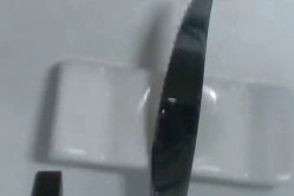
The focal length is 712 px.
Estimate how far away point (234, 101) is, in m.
0.286
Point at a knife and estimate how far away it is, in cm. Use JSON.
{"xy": [178, 113], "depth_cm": 27.4}
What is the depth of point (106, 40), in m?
0.294
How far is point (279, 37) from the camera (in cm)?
30.3
